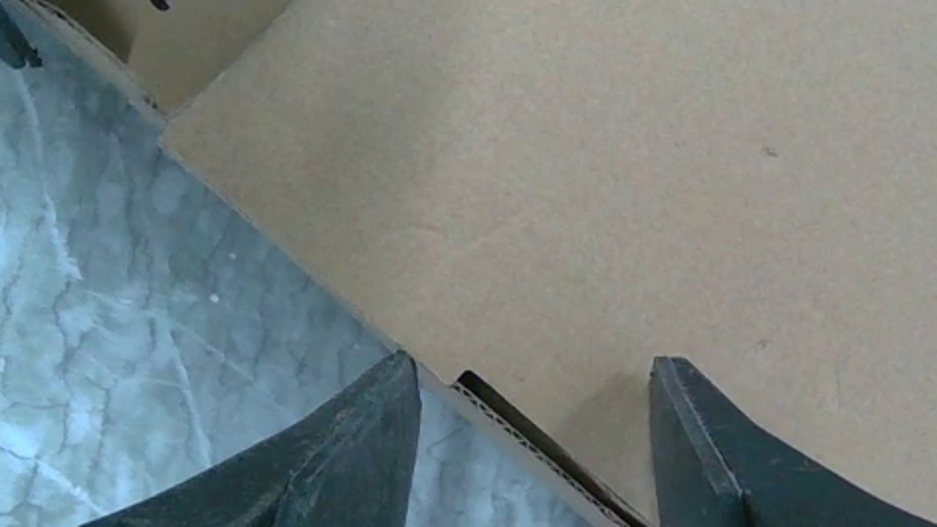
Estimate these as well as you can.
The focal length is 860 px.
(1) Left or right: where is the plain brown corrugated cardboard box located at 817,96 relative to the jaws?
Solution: Right
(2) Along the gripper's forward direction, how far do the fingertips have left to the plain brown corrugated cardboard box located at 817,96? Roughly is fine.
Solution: Approx. 0.05 m
